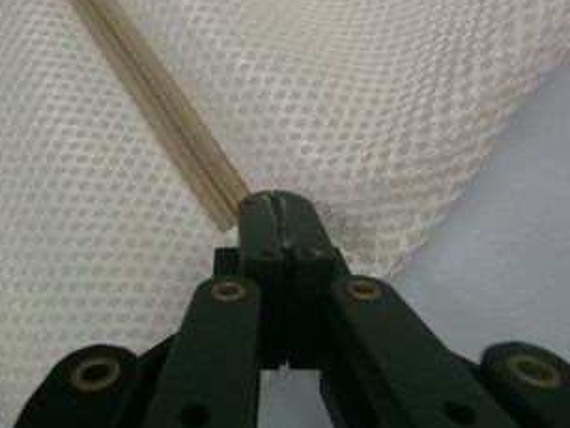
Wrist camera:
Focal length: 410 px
The zip @ 161,111 is how far from the camera, in cm? Digits only. 12.5
Measure how far the zip @ 161,111 and the surface at 318,256 are from each other. Measure in cm. Digits only. 7.7
Of the surface at 481,335 and the surface at 242,292, which sits deeper in the scene? surface at 481,335
Is the distance from the camera to the surface at 60,191 smaller than the distance from the camera to the surface at 49,387? Write 1 for yes and 0 for no. 0
Depth to the surface at 488,154, please. Measure in cm. Digits only. 11.6
The surface at 318,256 is how far from the camera, in cm? Digits only. 7.7
How far into the scene is the surface at 34,255, counting from the camera, in cm? Digits only. 10.1
How far is it from the surface at 34,255 over to the surface at 488,154, in cm? Digits only. 12.5
